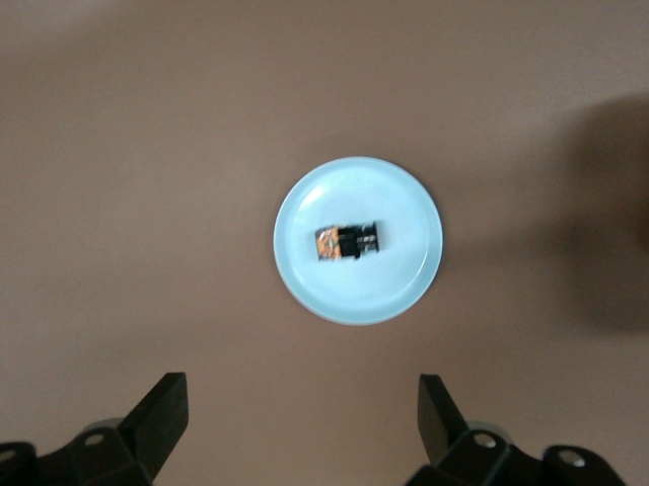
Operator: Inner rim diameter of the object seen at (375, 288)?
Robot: 173 mm
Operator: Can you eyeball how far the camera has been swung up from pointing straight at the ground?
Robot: 11°
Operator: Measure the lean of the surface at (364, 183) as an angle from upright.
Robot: 84°
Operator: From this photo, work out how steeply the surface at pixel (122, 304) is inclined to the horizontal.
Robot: 0°
